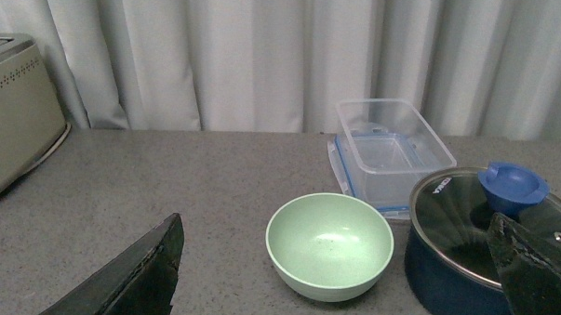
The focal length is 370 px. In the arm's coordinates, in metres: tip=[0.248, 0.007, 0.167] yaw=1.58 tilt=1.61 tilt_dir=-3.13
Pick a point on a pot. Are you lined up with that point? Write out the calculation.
Pot: at (446, 293)
Spot straight below the gripper: below the picture
Offset right in the picture: about 0.124 m
Offset up in the picture: about 0.159 m
Picture right, in the arm's axes = (cos(yaw), sin(yaw)) = (cos(1.58), sin(1.58)) = (-0.009, 1.000)
Picture up, in the arm's axes = (-sin(yaw), cos(yaw)) = (-1.000, -0.009)
Move = offset right * picture right + offset up * picture up = 0.124 * (-0.009, 1.000) + 0.159 * (-1.000, -0.009) = (-0.160, 0.123) m
Goal = tip + move = (0.248, 0.007) + (-0.160, 0.123) = (0.088, 0.130) m
Distance to move = sqrt((-0.160)^2 + 0.123^2) = 0.202 m
Lined up (within 0.02 m)? 0.202 >= 0.02, so no
